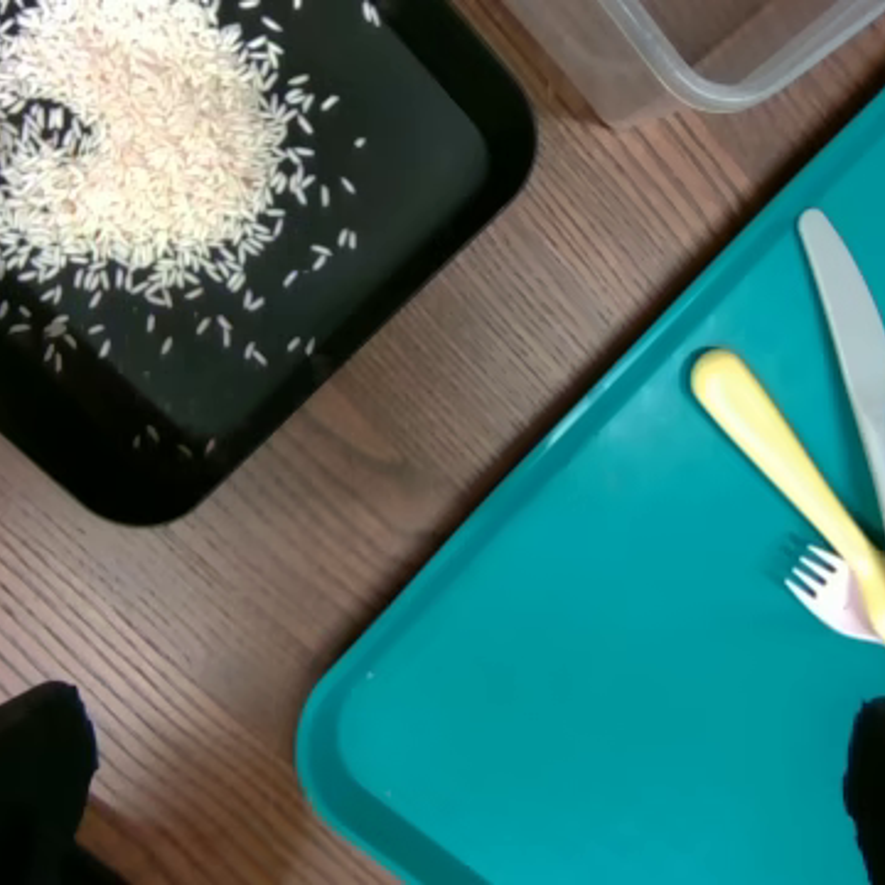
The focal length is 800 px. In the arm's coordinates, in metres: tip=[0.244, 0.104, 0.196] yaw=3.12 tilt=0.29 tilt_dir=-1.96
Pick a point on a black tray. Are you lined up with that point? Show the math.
Black tray: at (138, 426)
Where the gripper would land: (409, 434)
Error right in the picture ~ -0.096 m
Error up in the picture ~ 0.004 m
Picture right, in the arm's axes = (cos(yaw), sin(yaw)) = (cos(3.12), sin(3.12)) = (-1.000, 0.022)
Picture up, in the arm's axes = (-sin(yaw), cos(yaw)) = (-0.022, -1.000)
Move = error right * picture right + error up * picture up = -0.096 * (-1.000, 0.022) + 0.004 * (-0.022, -1.000) = (0.096, -0.006) m
Goal = tip + move = (0.244, 0.104) + (0.096, -0.006) = (0.340, 0.098) m
Length of the move = sqrt(0.096**2 + (-0.006)**2) = 0.096 m
Lined up (within 0.02 m)? 0.096 >= 0.02, so no
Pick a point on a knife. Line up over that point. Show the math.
Knife: at (854, 320)
Where the gripper would land: (409, 434)
Error right in the picture ~ 0.165 m
Error up in the picture ~ 0.045 m
Picture right, in the arm's axes = (cos(yaw), sin(yaw)) = (cos(3.12), sin(3.12)) = (-1.000, 0.022)
Picture up, in the arm's axes = (-sin(yaw), cos(yaw)) = (-0.022, -1.000)
Move = error right * picture right + error up * picture up = 0.165 * (-1.000, 0.022) + 0.045 * (-0.022, -1.000) = (-0.166, -0.041) m
Goal = tip + move = (0.244, 0.104) + (-0.166, -0.041) = (0.078, 0.063) m
Length of the move = sqrt((-0.166)**2 + (-0.041)**2) = 0.171 m
Lined up to begin with (within 0.02 m)? 0.171 >= 0.02, so no
